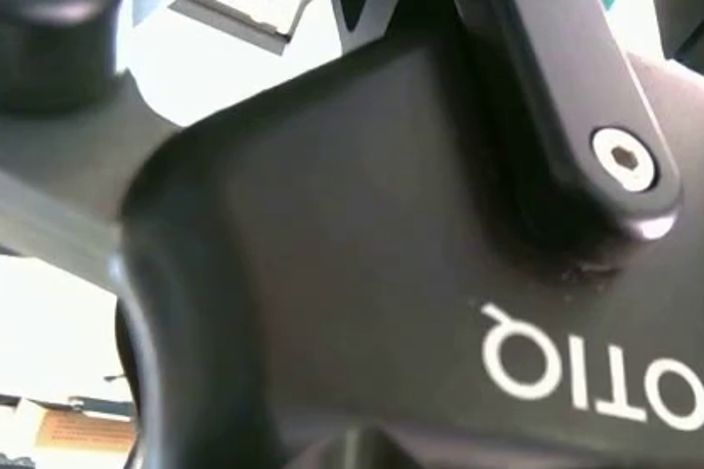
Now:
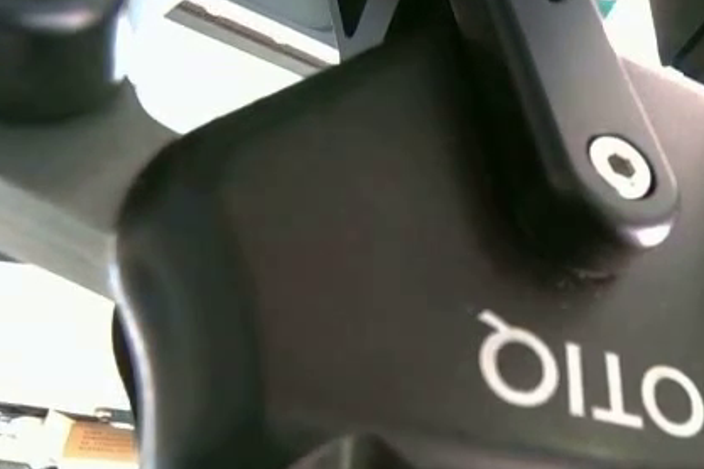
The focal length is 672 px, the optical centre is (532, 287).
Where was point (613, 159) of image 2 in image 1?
moved
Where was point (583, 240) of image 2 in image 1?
moved
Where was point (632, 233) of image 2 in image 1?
moved
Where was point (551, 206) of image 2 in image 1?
moved
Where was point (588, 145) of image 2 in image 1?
moved
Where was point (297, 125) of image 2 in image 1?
on the gripper
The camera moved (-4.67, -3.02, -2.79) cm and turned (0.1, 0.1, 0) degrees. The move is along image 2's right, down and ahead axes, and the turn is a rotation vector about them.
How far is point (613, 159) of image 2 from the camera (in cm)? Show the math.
In image 1: it moved, so can't triangulate
Depth by eye ≈ 8.3 cm
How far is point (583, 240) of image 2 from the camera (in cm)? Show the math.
In image 1: it moved, so can't triangulate
Depth by eye ≈ 7.8 cm
